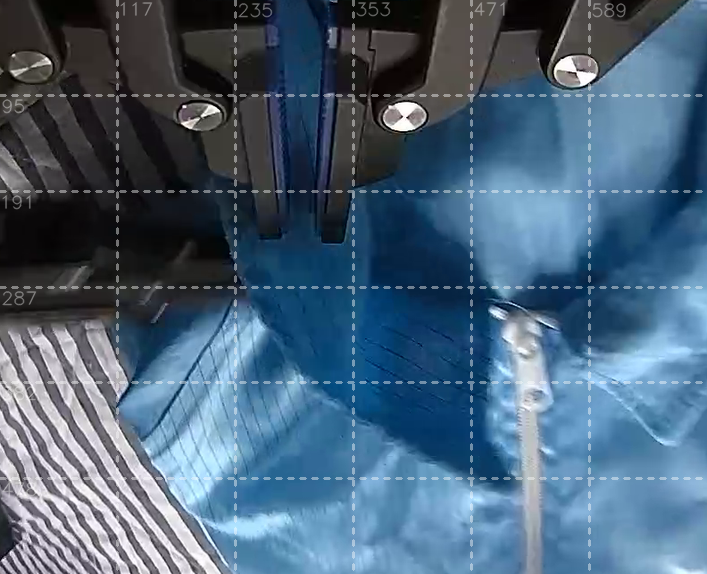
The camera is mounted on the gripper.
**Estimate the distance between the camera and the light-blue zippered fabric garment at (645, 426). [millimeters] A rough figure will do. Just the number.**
156

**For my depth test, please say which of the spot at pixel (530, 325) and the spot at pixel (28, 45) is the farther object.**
spot at pixel (530, 325)

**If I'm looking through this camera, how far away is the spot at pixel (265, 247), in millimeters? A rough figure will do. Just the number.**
124

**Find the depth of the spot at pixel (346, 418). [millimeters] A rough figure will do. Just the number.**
190

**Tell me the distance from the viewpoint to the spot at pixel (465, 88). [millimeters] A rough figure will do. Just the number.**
78

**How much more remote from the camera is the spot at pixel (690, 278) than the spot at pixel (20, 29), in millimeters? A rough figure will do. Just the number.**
65

